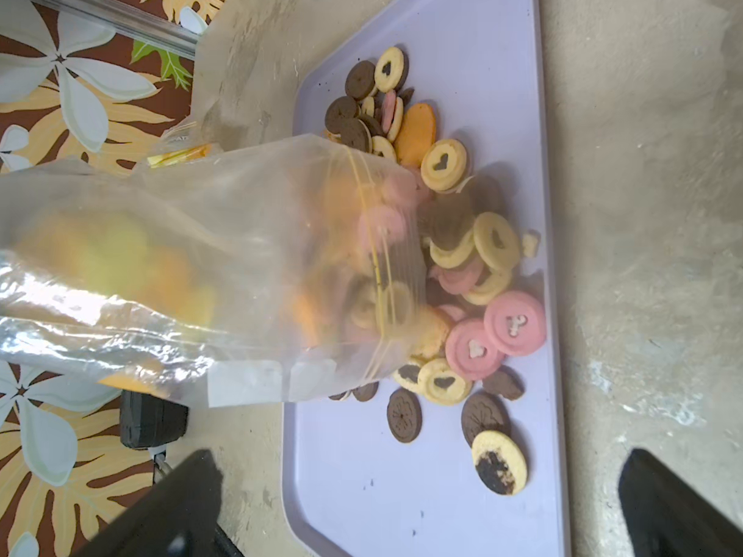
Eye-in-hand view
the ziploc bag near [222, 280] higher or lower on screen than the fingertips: higher
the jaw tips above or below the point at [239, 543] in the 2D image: above
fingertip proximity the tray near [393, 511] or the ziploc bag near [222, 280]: ziploc bag
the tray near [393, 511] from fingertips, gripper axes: 1.7 cm to the left / 18.3 cm down / 10.6 cm forward
